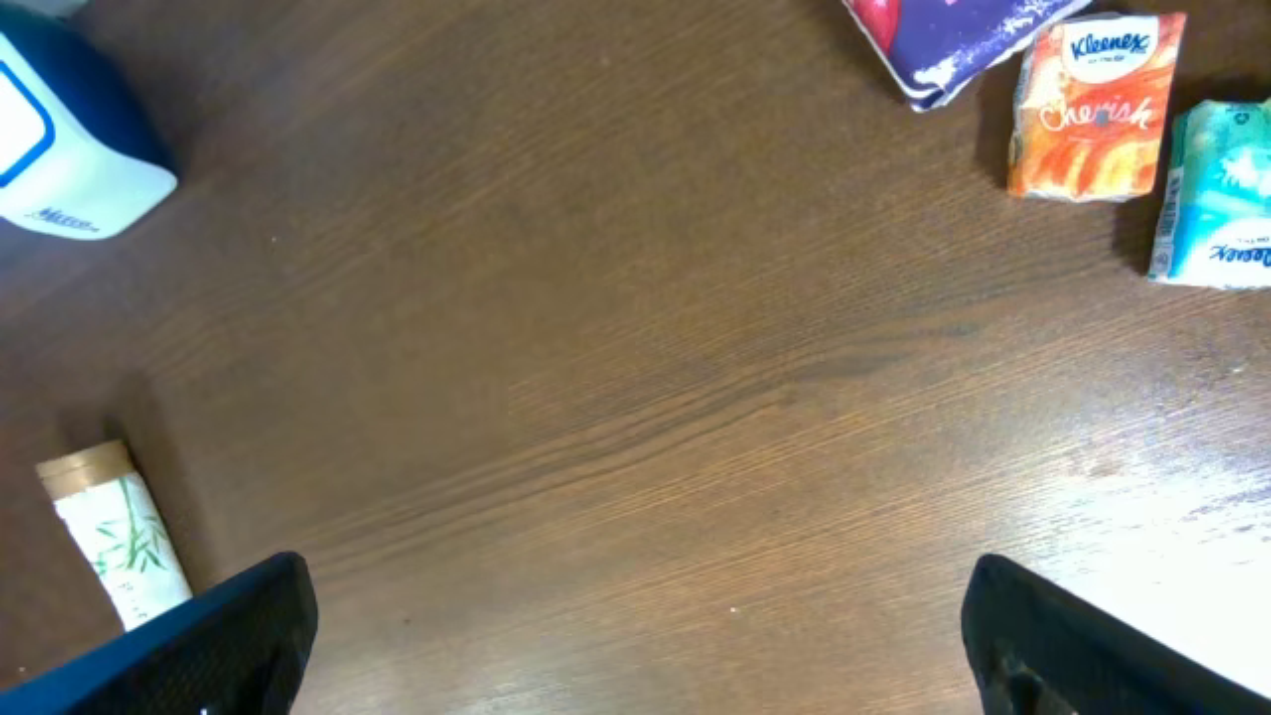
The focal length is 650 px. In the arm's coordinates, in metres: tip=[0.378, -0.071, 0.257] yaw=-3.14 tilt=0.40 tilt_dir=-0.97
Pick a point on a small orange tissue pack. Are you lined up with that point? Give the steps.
Small orange tissue pack: pixel (1093, 96)
Going straight down, the gripper lands at: (745, 372)
Error right in the picture ≈ 0.148 m
Error up in the picture ≈ 0.129 m
Picture right, in the arm's axes = (cos(yaw), sin(yaw)) = (cos(-3.14), sin(-3.14)) = (-1.000, -0.002)
Picture up, in the arm's axes = (-sin(yaw), cos(yaw)) = (0.002, -1.000)
Move = error right × picture right + error up × picture up = 0.148 × (-1.000, -0.002) + 0.129 × (0.002, -1.000) = (-0.148, -0.129) m
Goal = tip + move = (0.378, -0.071) + (-0.148, -0.129) = (0.230, -0.200) m
Length of the move = √((-0.148)² + (-0.129)²) = 0.196 m
Lined up (within 0.02 m)? 0.196 ≥ 0.02, so no
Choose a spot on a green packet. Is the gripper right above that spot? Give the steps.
Green packet: pixel (1212, 251)
Going straight down, the gripper lands at: (745, 372)
Error right in the picture ≈ 0.201 m
Error up in the picture ≈ 0.063 m
Picture right, in the arm's axes = (cos(yaw), sin(yaw)) = (cos(-3.14), sin(-3.14)) = (-1.000, -0.002)
Picture up, in the arm's axes = (-sin(yaw), cos(yaw)) = (0.002, -1.000)
Move = error right × picture right + error up × picture up = 0.201 × (-1.000, -0.002) + 0.063 × (0.002, -1.000) = (-0.201, -0.063) m
Goal = tip + move = (0.378, -0.071) + (-0.201, -0.063) = (0.177, -0.134) m
Length of the move = √((-0.201)² + (-0.063)²) = 0.211 m
Lined up (within 0.02 m)? 0.211 ≥ 0.02, so no
